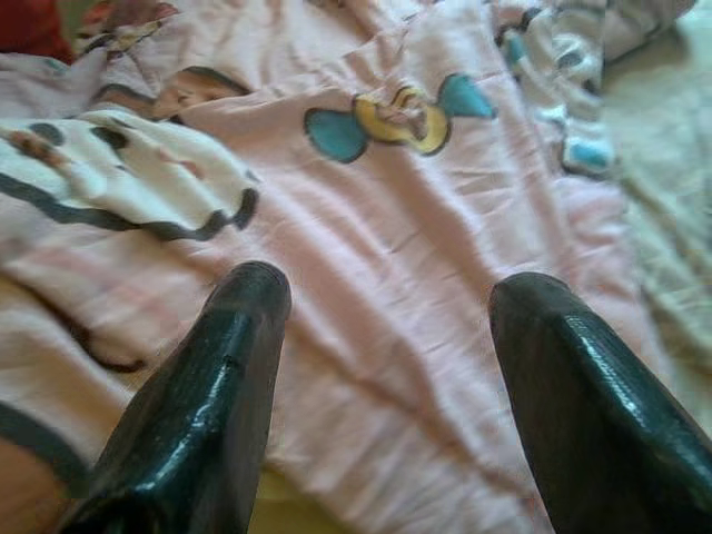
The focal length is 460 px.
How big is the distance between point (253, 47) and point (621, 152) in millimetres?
345

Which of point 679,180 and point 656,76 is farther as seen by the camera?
point 656,76

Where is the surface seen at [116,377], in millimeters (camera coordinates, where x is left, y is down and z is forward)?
(97, 44, 179)

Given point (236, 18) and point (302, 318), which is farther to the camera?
point (236, 18)

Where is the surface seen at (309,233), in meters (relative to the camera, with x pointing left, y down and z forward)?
(0.026, -0.019, 0.250)

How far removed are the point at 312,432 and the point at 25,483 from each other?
0.346 ft

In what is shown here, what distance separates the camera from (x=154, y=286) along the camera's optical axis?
19.5cm

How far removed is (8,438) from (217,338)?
0.14 meters

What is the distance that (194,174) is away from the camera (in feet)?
0.82

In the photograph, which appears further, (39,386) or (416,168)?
(416,168)

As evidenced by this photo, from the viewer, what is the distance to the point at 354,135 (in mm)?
310

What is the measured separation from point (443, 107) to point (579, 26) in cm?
18.5

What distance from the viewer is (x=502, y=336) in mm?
98

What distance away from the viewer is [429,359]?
22.6 cm

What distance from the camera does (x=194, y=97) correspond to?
36.7 centimetres

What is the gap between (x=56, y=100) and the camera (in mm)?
376

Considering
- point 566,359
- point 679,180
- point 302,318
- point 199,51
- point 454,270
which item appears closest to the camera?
point 566,359

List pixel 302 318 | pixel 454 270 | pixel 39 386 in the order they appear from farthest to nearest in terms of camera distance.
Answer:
pixel 454 270 > pixel 302 318 > pixel 39 386

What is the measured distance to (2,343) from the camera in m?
0.17

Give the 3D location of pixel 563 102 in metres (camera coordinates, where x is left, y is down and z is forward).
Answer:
(-0.171, -0.136, 0.365)

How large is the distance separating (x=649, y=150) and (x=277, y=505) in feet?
1.30

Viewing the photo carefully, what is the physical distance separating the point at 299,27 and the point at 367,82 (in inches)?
6.33

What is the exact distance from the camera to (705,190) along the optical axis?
35.0 centimetres
